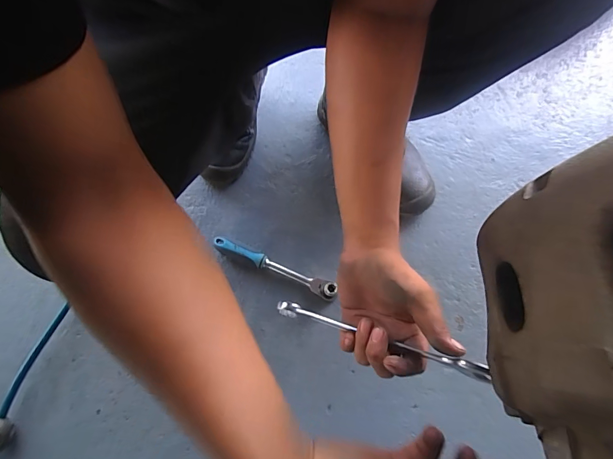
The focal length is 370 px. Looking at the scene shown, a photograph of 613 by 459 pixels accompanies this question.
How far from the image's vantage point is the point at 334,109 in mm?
387

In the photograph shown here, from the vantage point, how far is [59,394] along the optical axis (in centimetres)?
63.0

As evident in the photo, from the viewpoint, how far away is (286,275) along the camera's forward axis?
2.195ft

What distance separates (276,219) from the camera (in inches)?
28.14

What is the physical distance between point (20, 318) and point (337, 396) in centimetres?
56.8

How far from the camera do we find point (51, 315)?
2.256ft

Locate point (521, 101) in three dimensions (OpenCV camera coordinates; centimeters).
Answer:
(44.9, -26.7, 78.2)

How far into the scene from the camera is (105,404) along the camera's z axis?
62.1 centimetres

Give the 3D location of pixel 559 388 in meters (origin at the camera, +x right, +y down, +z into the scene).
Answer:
(0.100, 0.063, 0.148)

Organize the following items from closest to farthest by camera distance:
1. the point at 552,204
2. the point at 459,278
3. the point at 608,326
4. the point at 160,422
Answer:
the point at 608,326 < the point at 552,204 < the point at 160,422 < the point at 459,278

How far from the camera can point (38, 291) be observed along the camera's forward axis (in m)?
0.66

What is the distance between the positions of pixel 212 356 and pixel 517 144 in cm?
74.8

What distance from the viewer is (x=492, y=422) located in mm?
600

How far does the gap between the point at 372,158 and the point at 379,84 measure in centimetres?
6.9

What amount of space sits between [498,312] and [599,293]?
2.93 inches

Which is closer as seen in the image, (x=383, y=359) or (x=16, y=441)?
(x=383, y=359)

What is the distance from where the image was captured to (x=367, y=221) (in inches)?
14.52

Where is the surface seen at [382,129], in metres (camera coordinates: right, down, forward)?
(0.073, -0.097, 0.362)

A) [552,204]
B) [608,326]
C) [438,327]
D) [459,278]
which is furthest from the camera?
[459,278]

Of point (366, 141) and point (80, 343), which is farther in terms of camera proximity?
point (80, 343)

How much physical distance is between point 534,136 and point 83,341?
3.072 ft

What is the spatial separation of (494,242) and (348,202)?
195 millimetres
